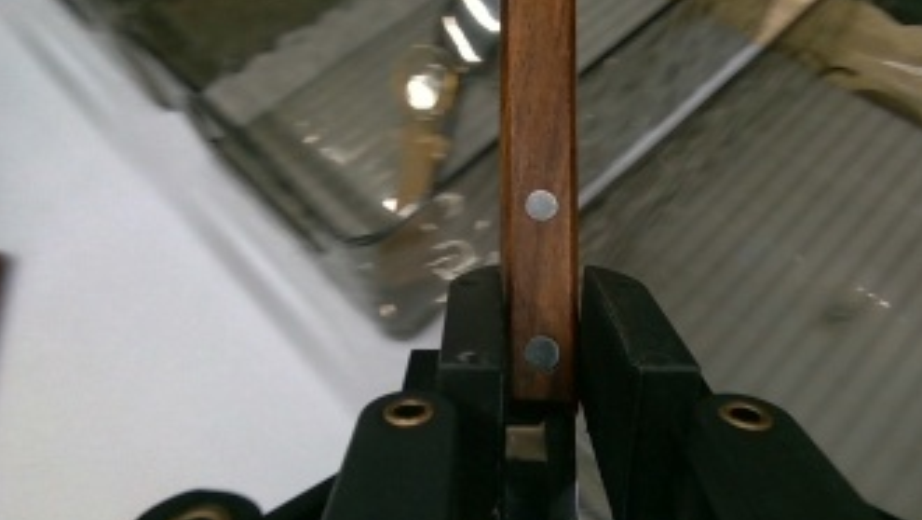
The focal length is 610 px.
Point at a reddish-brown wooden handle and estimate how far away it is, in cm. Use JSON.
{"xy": [540, 261], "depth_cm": 9.2}
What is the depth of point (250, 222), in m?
0.27
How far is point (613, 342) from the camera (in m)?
0.08
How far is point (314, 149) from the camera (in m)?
0.29
